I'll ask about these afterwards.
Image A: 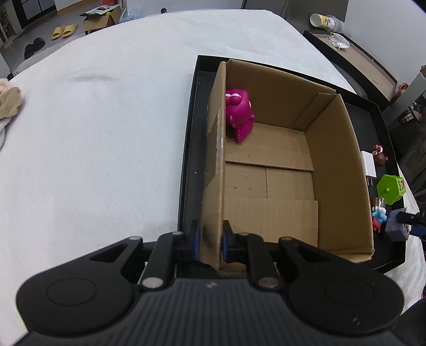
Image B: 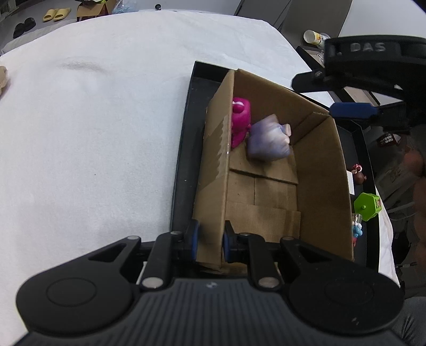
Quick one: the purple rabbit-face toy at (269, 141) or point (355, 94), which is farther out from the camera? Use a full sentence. Measured from the camera, the farther of point (355, 94) and the purple rabbit-face toy at (269, 141) is point (355, 94).
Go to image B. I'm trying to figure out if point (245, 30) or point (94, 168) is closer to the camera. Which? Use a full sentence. Comparing point (245, 30) and point (94, 168), the smaller distance from the camera belongs to point (94, 168).
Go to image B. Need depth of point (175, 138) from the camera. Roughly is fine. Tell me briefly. Point (175, 138) sits 9 in from the camera.
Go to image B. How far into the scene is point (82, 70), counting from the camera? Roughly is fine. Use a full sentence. The estimated depth of point (82, 70) from the camera is 9 in.
